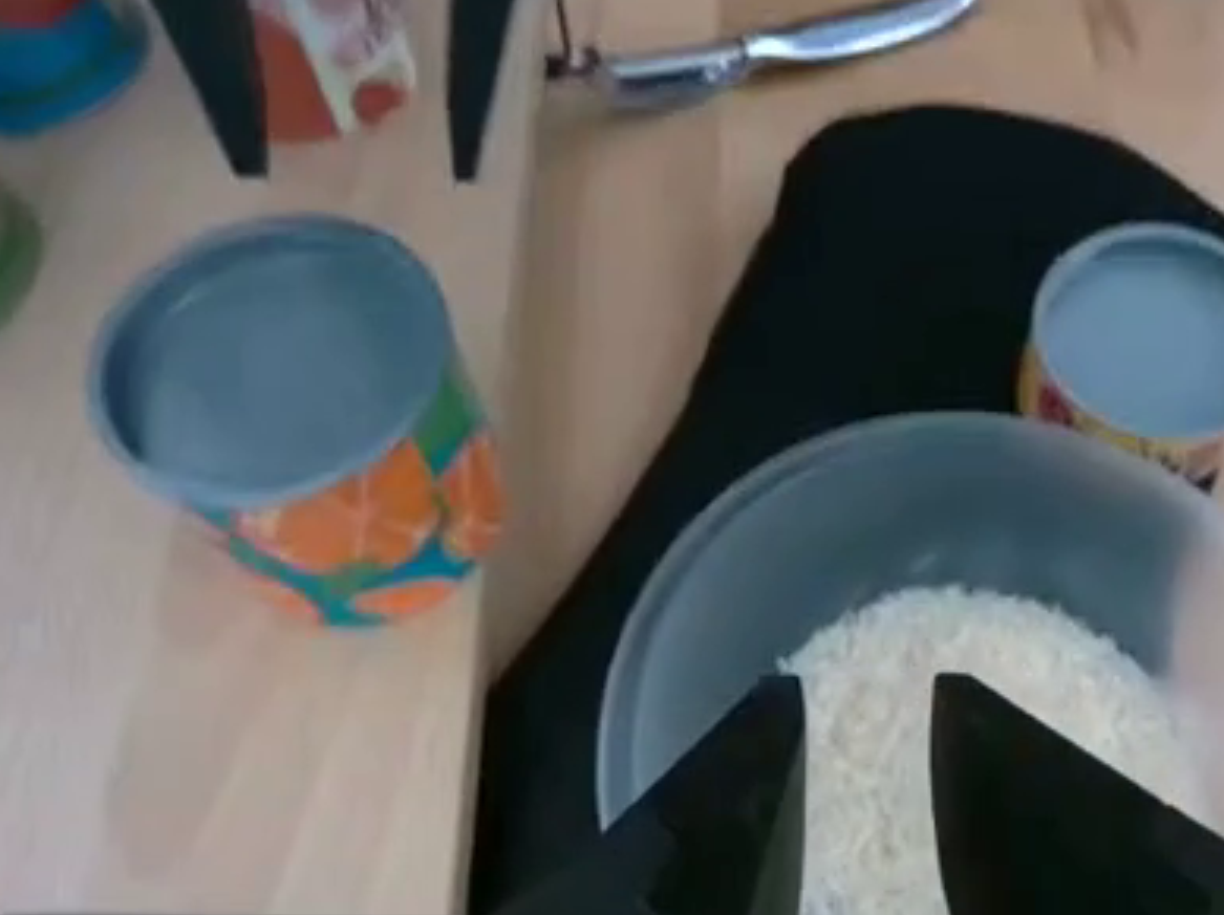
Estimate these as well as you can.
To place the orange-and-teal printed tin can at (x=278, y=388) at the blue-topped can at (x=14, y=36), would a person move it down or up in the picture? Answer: up
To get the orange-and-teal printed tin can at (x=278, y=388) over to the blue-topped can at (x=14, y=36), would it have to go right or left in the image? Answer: left
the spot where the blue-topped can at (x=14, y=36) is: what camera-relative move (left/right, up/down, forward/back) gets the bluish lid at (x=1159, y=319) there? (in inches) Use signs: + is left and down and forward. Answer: 12, -3, 0
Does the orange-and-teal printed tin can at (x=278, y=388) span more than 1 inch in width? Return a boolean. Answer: True
